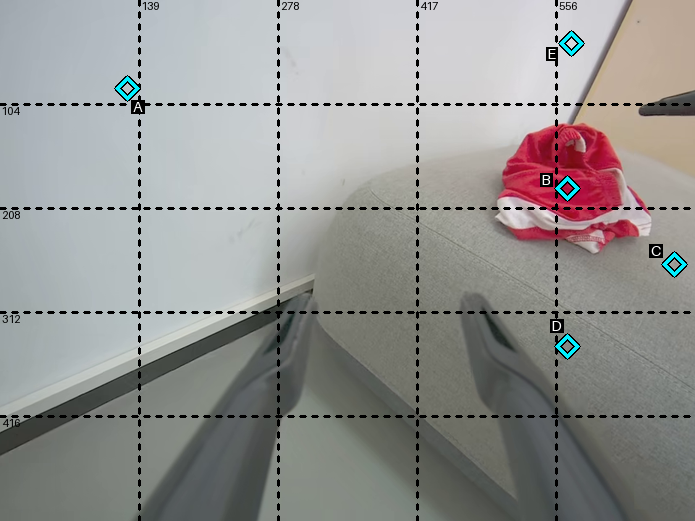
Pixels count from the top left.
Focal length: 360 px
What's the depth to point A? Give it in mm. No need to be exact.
About 346 mm
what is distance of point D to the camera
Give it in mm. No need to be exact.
About 304 mm
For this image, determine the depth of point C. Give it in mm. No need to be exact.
About 353 mm
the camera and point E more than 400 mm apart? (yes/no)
Yes
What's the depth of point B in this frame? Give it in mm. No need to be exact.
About 351 mm
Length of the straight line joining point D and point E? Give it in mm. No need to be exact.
About 1151 mm
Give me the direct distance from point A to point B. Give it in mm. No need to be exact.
About 439 mm
